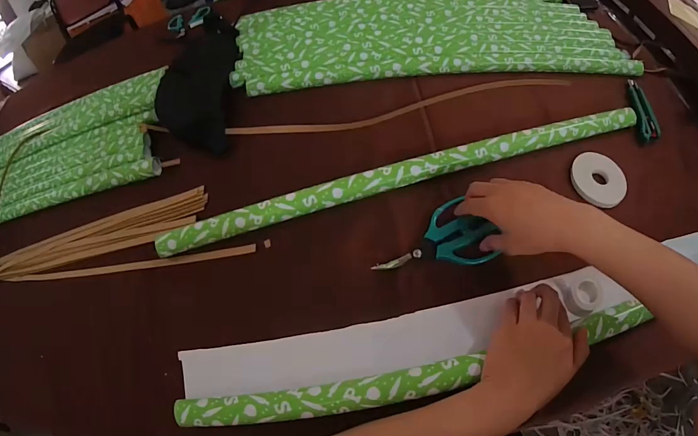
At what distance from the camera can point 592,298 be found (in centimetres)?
35.6

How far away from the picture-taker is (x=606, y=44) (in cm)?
54.8

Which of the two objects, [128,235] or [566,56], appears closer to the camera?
[128,235]

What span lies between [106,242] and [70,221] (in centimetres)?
11.5

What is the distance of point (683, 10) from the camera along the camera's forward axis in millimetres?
523

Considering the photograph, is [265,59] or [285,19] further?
[285,19]

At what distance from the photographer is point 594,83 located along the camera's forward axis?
0.52m

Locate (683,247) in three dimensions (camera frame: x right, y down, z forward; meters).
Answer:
(0.417, 0.036, 0.345)

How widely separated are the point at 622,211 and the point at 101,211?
0.72 m

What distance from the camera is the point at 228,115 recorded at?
0.57 meters

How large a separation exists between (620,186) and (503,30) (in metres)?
0.34

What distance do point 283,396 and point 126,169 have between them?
418 mm

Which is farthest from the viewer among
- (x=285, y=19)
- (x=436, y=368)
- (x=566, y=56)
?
(x=285, y=19)

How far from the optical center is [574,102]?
499mm

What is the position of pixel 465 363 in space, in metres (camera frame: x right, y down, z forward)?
(0.106, 0.135, 0.326)

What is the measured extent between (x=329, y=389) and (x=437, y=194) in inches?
10.06

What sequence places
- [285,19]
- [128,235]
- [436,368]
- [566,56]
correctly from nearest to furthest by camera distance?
[436,368] → [128,235] → [566,56] → [285,19]

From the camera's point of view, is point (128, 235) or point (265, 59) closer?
point (128, 235)

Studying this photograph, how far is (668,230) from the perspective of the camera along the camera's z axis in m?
0.36

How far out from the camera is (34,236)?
48.4 cm

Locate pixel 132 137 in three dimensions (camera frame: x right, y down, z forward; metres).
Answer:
(-0.360, -0.134, 0.557)

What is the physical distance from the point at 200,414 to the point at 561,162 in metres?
0.52

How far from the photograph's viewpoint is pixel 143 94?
0.57m
